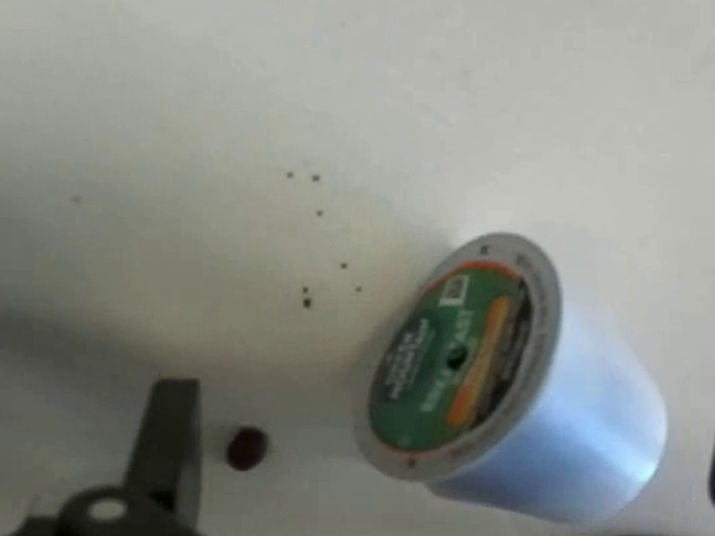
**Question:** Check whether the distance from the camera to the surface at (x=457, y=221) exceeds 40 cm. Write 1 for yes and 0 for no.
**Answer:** 0

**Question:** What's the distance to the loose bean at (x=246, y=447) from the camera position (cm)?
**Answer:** 21.2 cm

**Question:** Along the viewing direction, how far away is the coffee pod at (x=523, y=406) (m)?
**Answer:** 0.158 m

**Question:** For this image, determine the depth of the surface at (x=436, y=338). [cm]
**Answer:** 18.7 cm

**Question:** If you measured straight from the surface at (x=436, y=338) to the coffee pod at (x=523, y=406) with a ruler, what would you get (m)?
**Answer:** 0.032 m

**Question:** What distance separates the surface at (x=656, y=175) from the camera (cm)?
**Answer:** 20.0 cm

